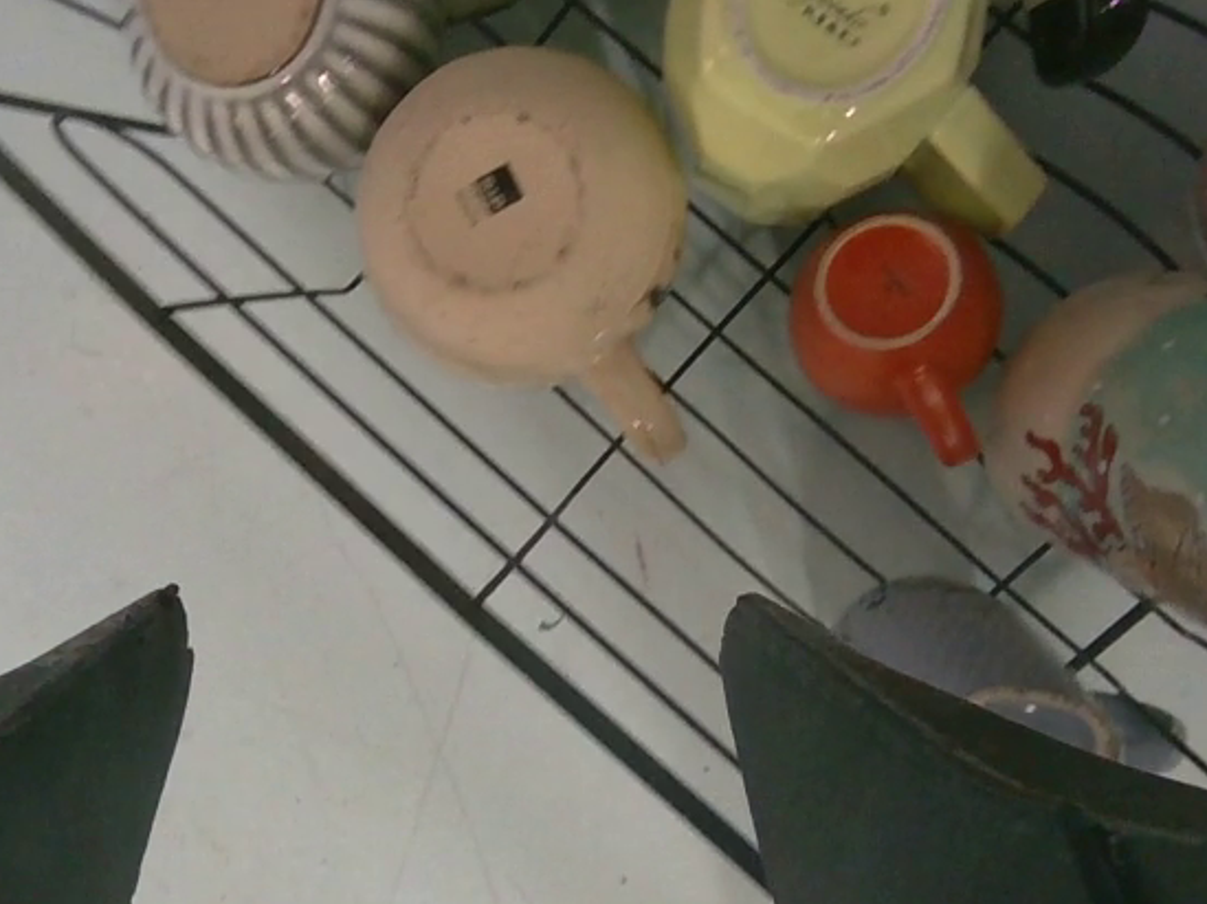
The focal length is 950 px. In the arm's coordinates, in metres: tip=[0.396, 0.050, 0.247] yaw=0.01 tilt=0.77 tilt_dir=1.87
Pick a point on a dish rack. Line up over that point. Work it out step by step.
Dish rack: pixel (594, 550)
Going straight down, the gripper lands at: (617, 453)
Gap right in the image ≈ -0.007 m
Gap up in the image ≈ -0.040 m
Image right, in the arm's axes = (cos(yaw), sin(yaw)) = (cos(0.01), sin(0.01)) = (1.000, 0.010)
Image up, in the arm's axes = (-sin(yaw), cos(yaw)) = (-0.010, 1.000)
Move = gap right * image right + gap up * image up = -0.007 * (1.000, 0.010) + (-0.040) * (-0.010, 1.000) = (-0.007, -0.040) m
Goal = tip + move = (0.396, 0.050) + (-0.007, -0.040) = (0.389, 0.010) m
Length of the move = sqrt((-0.007)^2 + (-0.040)^2) = 0.041 m
Lined up already (within 0.02 m)? 0.041 >= 0.02, so no
